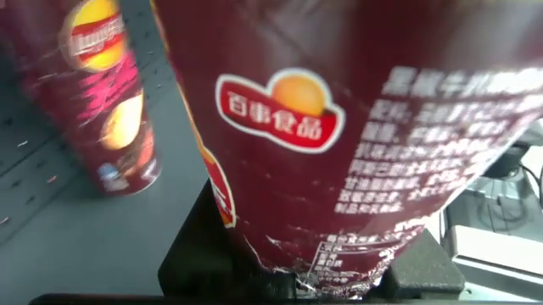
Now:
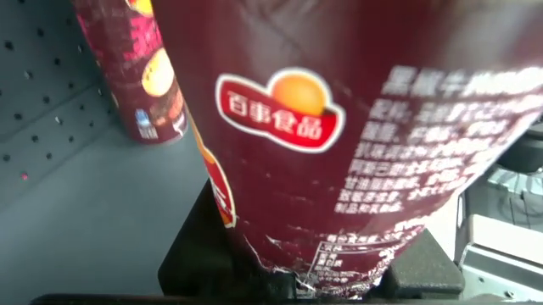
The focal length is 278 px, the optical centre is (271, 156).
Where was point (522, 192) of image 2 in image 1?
[498, 197]
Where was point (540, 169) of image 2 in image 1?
[511, 173]
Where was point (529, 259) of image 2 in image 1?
[512, 267]
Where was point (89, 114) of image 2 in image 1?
[48, 171]
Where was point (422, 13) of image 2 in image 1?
on the gripper
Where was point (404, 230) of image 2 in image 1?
on the gripper
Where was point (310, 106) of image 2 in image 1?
moved
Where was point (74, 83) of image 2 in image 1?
[28, 142]
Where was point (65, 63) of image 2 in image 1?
[16, 123]
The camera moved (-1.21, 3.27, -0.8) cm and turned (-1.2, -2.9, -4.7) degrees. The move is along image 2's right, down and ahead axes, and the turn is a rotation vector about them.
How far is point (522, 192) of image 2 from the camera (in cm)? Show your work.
Match in image 1: (498, 197)
Lens distortion: small
Without the rotation = (498, 197) rotated by (1.2, 2.9, 4.7) degrees = (517, 213)
Parallax in y = 213 - 192 = 21 px
Pixels from centre = 213 - 156 = 57 px
Depth = (focal length * move down - pixels from centre * move ahead) / parallax = (278 * 3.27 - 57 * (-0.8)) / 21 = (909.06 - (-45.6)) / 21 = 954.66 / 21 = 45.5 cm
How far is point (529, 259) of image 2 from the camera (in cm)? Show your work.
Match in image 1: (512, 267)
Lens distortion: small
Without the rotation = (512, 267) rotated by (1.2, 2.9, 4.7) degrees = (525, 286)
Parallax in y = 286 - 259 = 27 px
Pixels from centre = 286 - 156 = 130 px
Depth = (focal length * move down - pixels from centre * move ahead) / parallax = (278 * 3.27 - 130 * (-0.8)) / 27 = (909.06 - (-104)) / 27 = 1013.06 / 27 = 37.5 cm
